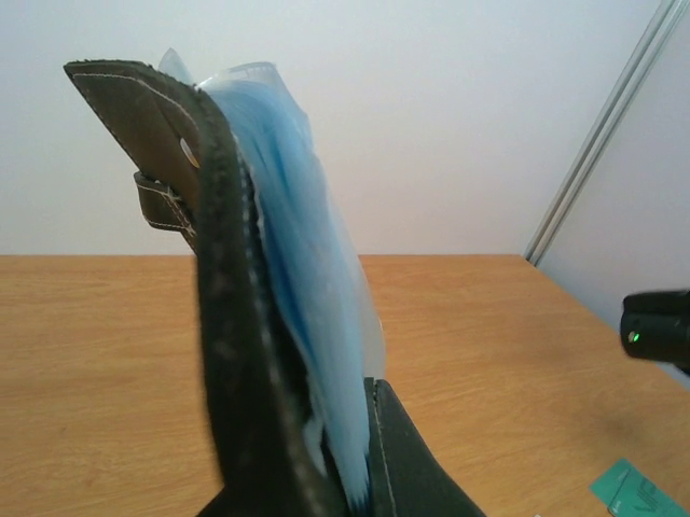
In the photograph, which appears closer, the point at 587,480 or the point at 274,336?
the point at 274,336

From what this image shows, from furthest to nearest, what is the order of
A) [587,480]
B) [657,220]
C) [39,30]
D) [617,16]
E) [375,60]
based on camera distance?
[657,220] > [617,16] > [375,60] > [587,480] > [39,30]

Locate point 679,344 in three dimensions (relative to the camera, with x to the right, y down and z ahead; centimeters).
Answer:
(30.5, 8.0, 37.7)

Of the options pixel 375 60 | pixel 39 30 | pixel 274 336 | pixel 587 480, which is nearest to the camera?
pixel 274 336

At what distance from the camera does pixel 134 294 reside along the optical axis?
52.0 cm

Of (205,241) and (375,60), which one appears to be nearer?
(205,241)

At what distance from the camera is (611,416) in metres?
0.546

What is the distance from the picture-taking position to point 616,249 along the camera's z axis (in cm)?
77.4

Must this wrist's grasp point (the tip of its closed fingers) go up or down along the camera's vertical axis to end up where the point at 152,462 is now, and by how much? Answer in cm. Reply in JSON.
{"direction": "down", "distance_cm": 14.2}

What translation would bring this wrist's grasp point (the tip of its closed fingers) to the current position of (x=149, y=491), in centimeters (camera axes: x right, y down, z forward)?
(-15.4, 15.5, 23.9)

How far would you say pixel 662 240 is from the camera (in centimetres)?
70.6

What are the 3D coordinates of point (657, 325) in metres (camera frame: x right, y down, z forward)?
(0.297, 0.066, 0.393)

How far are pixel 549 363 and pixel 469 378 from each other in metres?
0.155

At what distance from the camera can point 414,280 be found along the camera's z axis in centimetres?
71.4

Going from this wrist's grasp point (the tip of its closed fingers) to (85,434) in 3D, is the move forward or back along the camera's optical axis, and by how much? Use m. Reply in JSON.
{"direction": "forward", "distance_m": 0.264}

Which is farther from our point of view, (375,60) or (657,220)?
(657,220)

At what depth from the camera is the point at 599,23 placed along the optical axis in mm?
664

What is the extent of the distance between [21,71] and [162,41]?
143 mm

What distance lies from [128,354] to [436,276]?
1.642 feet

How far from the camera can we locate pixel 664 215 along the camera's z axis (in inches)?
27.70

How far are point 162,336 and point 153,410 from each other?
9.9 cm

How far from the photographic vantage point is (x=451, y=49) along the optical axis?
1.945 ft

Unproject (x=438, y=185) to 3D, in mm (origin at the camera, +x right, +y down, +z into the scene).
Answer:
(167, -120, 727)

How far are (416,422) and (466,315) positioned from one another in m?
0.251

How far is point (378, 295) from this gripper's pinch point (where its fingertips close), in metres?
0.557

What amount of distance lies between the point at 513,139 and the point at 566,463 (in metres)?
0.514

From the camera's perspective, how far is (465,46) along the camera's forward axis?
60.0cm
